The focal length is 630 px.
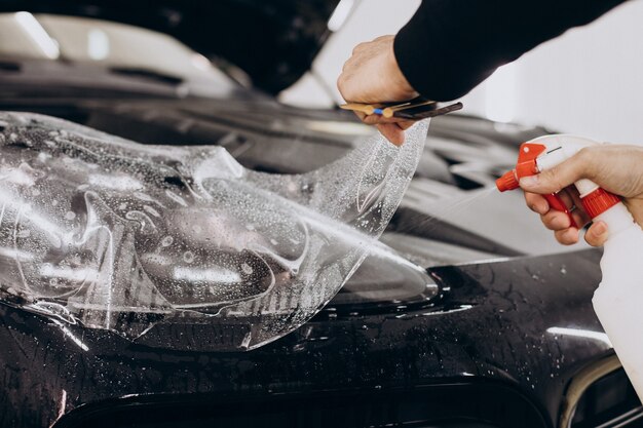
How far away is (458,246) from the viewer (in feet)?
3.77

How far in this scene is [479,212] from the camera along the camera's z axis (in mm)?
1314

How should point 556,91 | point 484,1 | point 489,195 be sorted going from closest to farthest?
1. point 484,1
2. point 489,195
3. point 556,91

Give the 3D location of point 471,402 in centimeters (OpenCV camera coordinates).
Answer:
(22, 28, 92)

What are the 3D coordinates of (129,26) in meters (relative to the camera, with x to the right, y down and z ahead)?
(-0.65, -0.64, 2.15)

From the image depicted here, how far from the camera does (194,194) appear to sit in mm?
1037

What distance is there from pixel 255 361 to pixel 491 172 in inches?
36.2

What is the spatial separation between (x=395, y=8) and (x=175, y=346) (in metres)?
1.06

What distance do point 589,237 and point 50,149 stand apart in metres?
0.85

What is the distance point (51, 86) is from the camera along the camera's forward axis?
5.86 ft

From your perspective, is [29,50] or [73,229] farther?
[29,50]

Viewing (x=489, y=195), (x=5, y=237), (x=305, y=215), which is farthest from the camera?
(x=489, y=195)

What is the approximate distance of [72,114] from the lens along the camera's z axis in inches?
61.4

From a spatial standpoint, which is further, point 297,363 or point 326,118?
point 326,118

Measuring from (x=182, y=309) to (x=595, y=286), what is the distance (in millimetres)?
720

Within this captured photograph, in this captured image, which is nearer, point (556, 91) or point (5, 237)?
point (5, 237)

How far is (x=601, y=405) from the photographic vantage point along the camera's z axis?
41.4 inches

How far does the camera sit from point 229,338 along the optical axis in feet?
2.76

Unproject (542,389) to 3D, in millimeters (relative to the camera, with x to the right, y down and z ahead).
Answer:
(329, 261, 938)

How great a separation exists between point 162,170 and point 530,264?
0.67m

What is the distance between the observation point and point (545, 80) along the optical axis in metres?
4.82

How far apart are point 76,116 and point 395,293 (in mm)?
990

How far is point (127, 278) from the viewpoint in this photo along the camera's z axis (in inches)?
33.7
